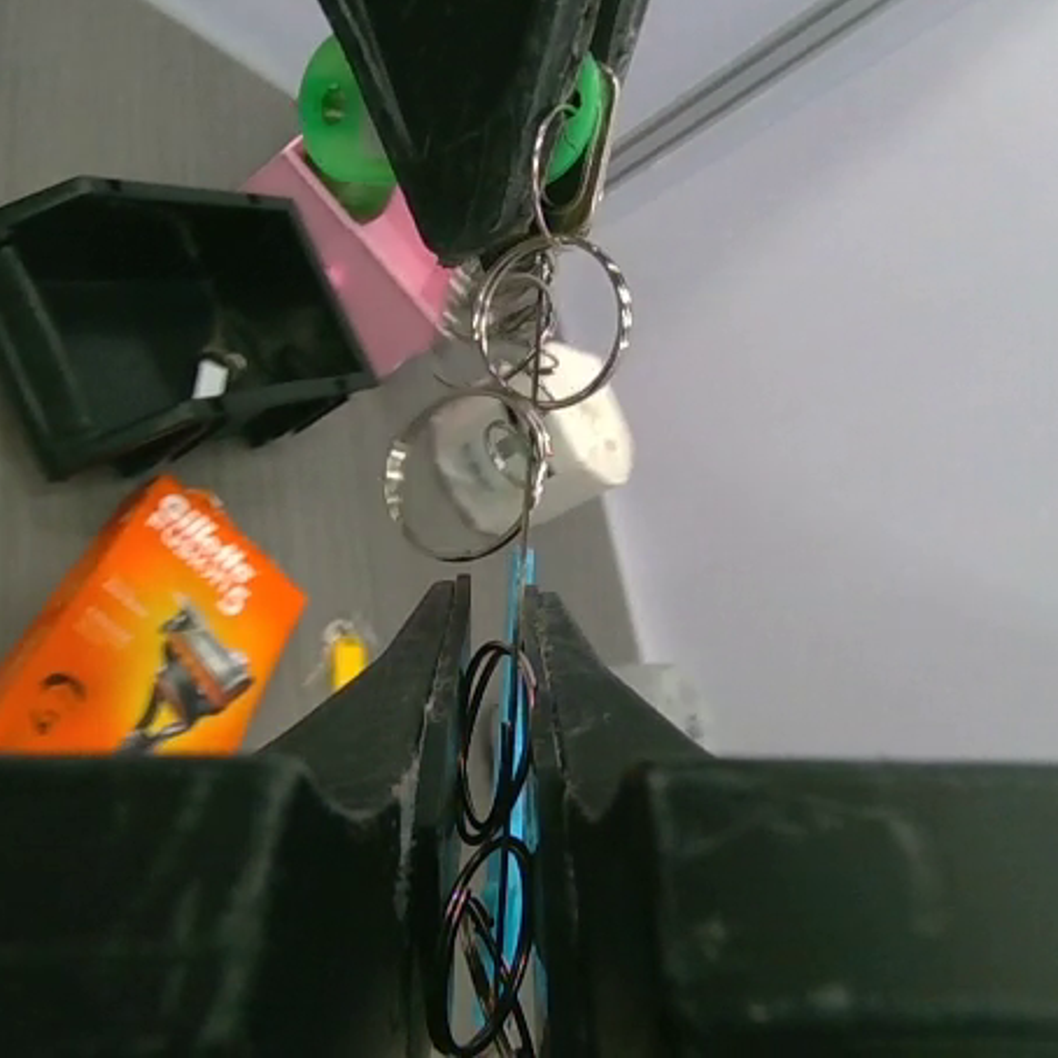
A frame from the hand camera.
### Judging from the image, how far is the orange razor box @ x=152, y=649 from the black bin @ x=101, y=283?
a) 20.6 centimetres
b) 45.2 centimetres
a) 20.6 centimetres

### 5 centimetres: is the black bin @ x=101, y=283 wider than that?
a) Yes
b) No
a) Yes

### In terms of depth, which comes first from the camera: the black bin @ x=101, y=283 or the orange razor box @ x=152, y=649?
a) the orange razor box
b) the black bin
a) the orange razor box

